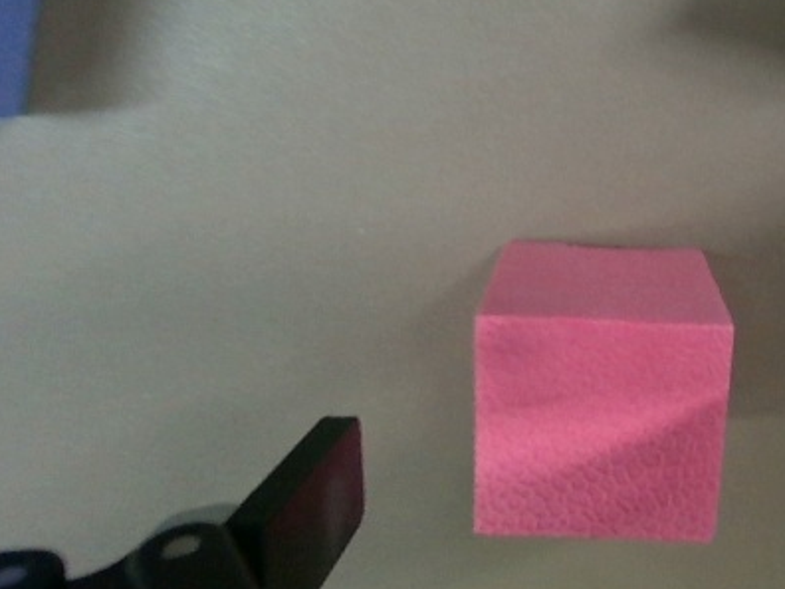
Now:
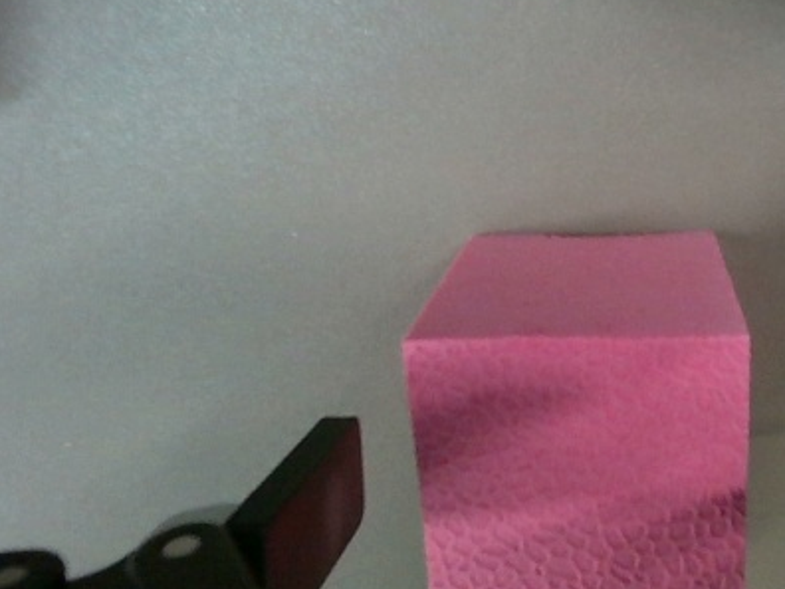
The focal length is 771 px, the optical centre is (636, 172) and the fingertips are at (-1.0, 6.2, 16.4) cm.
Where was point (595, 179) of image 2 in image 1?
[610, 202]
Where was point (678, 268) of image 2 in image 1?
[676, 275]
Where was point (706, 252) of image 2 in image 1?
[697, 265]
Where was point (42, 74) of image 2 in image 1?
[159, 92]
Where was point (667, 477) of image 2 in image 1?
[664, 430]
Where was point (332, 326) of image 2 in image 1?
[383, 307]
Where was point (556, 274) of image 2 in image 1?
[582, 274]
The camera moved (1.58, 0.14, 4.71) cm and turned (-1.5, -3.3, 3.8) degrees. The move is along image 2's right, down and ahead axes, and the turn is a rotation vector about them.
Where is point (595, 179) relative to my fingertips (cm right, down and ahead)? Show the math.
Same point in image 1: (610, 202)
Lens distortion: small
With the camera's turn undone = (610, 202) rotated by (1.5, 3.3, -3.8) degrees = (656, 182)
Shift in x = 656 - 595 = 61 px
Pixels from centre = 656 - 636 = 20 px
Depth = (focal length * move right - pixels from centre * move ahead) / shift = (771 * 1.58 - 20 * 4.71) / 61 = (1218.18 - 94.2) / 61 = 1123.98 / 61 = 18.4 cm
Right of the camera = (x - centre x) * depth / focal length = (595 - 636) * 18.4 / 771 = -1.0 cm
Down from the camera = (y - centre y) * depth / focal length = (179 - 172) * 18.4 / 771 = 0.2 cm
From the fingertips = (right, down, depth) - fingertips = (-1.0, 0.2, 18.4) - (-1.0, 6.2, 16.4) = (0.0, -6.0, 2.0) cm
Between the fingers? no
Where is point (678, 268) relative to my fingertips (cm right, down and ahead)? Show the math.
Same point in image 1: (676, 275)
Lens distortion: small
With the camera's turn undone = (676, 275) rotated by (1.5, 3.3, -3.8) degrees = (727, 251)
Shift in x = 727 - 678 = 49 px
Pixels from centre = 727 - 636 = 91 px
Depth = (focal length * move right - pixels from centre * move ahead) / shift = (771 * 1.58 - 91 * 4.71) / 49 = (1218.18 - 428.61) / 49 = 789.57 / 49 = 16.1 cm
Right of the camera = (x - centre x) * depth / focal length = (678 - 636) * 16.1 / 771 = 0.9 cm
Down from the camera = (y - centre y) * depth / focal length = (268 - 172) * 16.1 / 771 = 2.0 cm
From the fingertips = (right, down, depth) - fingertips = (0.9, 2.0, 16.1) - (-1.0, 6.2, 16.4) = (1.9, -4.2, -0.3) cm
Between the fingers? no
